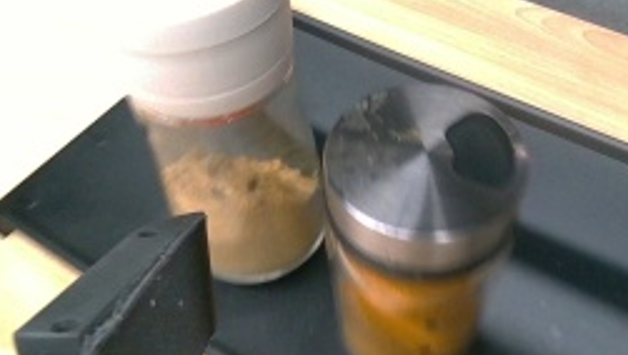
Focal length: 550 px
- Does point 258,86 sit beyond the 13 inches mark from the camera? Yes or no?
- no
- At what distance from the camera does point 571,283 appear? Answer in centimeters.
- around 23.7 centimeters
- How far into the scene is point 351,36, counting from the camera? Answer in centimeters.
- around 35.8 centimeters
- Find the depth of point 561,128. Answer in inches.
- around 11.3 inches
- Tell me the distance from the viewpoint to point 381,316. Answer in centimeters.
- around 18.2 centimeters
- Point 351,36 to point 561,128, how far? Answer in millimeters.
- around 147 millimeters
